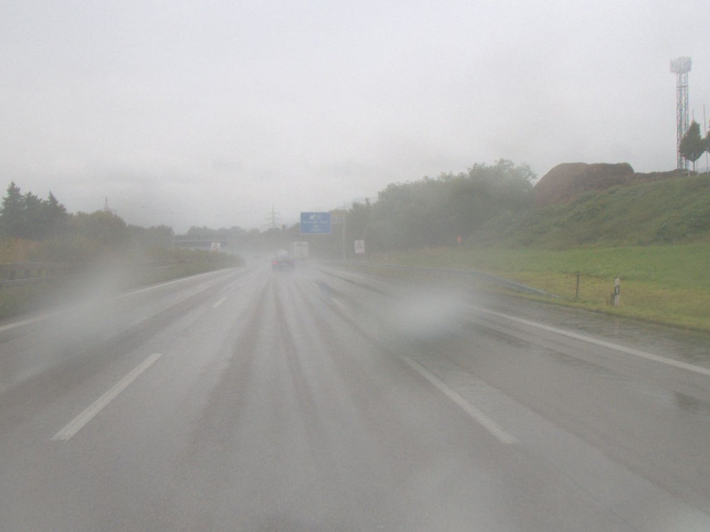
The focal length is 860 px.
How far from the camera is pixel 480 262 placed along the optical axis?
6233cm

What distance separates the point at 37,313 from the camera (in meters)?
21.1

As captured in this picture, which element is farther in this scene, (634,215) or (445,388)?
(634,215)

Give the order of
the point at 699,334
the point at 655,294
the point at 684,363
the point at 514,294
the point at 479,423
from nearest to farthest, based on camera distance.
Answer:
the point at 479,423 → the point at 684,363 → the point at 699,334 → the point at 655,294 → the point at 514,294

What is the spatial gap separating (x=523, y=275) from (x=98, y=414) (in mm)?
38610

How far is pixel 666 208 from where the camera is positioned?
75.6 metres

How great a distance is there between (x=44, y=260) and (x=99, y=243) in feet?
20.1

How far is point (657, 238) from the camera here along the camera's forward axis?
64538 millimetres

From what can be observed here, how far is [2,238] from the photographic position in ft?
74.7

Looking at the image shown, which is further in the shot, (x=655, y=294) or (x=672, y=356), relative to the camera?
(x=655, y=294)

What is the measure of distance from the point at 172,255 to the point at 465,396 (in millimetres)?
54087

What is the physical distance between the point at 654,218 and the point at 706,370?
66600 mm

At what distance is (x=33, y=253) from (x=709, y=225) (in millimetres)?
48451

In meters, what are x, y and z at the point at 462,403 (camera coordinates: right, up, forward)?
(1.11, -1.36, 9.01)

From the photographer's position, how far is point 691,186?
255ft

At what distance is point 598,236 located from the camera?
80498mm

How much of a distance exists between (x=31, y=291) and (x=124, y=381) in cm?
1273

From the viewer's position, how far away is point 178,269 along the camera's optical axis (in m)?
55.9

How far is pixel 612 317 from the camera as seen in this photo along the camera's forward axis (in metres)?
25.2

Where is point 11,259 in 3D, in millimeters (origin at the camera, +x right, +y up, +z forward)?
(-9503, 163, 23197)

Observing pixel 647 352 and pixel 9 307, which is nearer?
pixel 647 352

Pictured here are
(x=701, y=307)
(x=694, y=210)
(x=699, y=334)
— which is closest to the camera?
(x=699, y=334)

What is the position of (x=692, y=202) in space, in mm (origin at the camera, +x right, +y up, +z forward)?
(28155, 5115, 73301)
